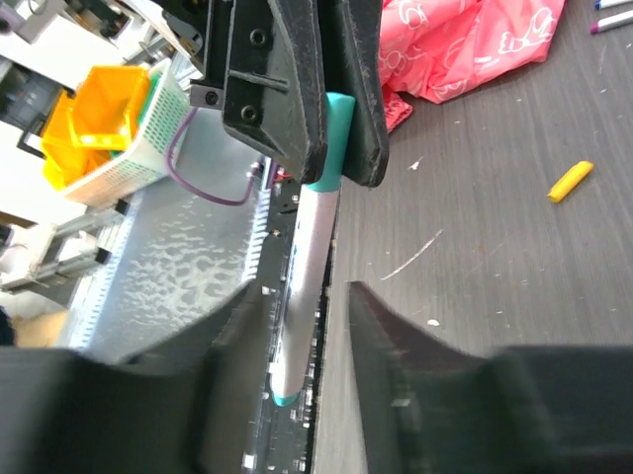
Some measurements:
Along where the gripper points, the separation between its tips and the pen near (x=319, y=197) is 0.009 meters.
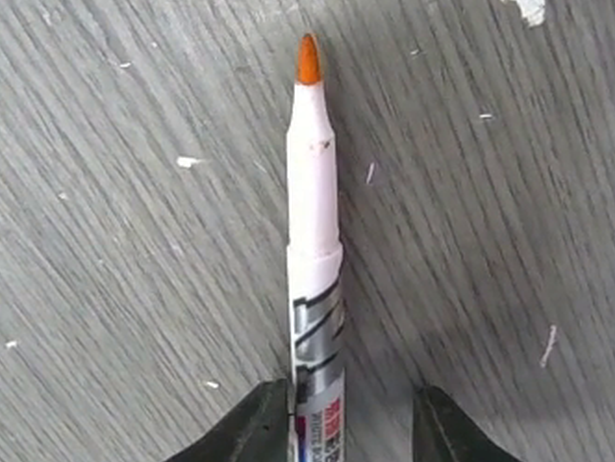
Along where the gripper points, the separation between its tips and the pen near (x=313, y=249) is 0.009 meters.
